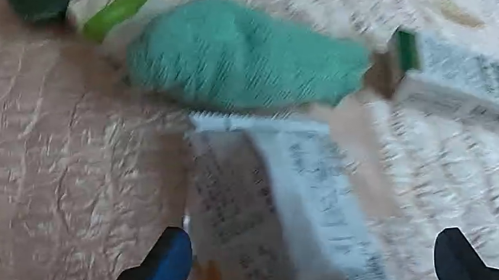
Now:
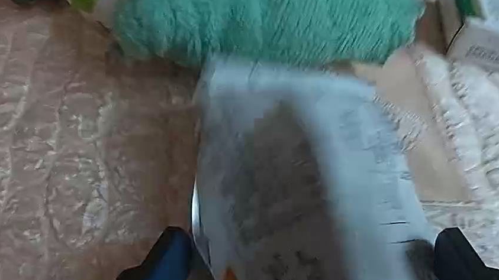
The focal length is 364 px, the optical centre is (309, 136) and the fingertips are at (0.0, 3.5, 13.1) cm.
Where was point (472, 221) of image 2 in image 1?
[400, 232]
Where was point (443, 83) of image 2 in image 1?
[384, 123]
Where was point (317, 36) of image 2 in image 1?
[284, 84]
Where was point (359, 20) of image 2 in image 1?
[317, 73]
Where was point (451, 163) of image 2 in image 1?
[386, 187]
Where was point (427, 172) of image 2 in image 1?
[365, 193]
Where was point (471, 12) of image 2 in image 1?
[411, 65]
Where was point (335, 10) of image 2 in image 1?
[300, 64]
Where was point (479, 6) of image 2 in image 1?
[419, 61]
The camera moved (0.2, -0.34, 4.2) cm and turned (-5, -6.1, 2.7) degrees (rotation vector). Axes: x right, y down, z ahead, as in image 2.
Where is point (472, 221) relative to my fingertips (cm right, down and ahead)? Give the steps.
Same point in image 1: (400, 232)
Lens distortion: too large to triangulate
Estimated depth ≈ 13.8 cm
Right of the camera ≈ 6.7 cm
Down from the camera ≈ 3.6 cm
Offset = (right, down, depth) − fingertips = (6.7, 3.6, 13.8) − (0.0, 3.5, 13.1) = (6.7, 0.1, 0.7) cm
Between the fingers? no
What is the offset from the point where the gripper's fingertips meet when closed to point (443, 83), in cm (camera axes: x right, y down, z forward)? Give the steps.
Same point in image 1: (384, 123)
Lens distortion: too large to triangulate
Estimated depth ≈ 17.2 cm
Right of the camera ≈ 6.6 cm
Down from the camera ≈ -2.6 cm
Offset = (right, down, depth) − fingertips = (6.6, -2.6, 17.2) − (0.0, 3.5, 13.1) = (6.6, -6.1, 4.1) cm
Between the fingers? no
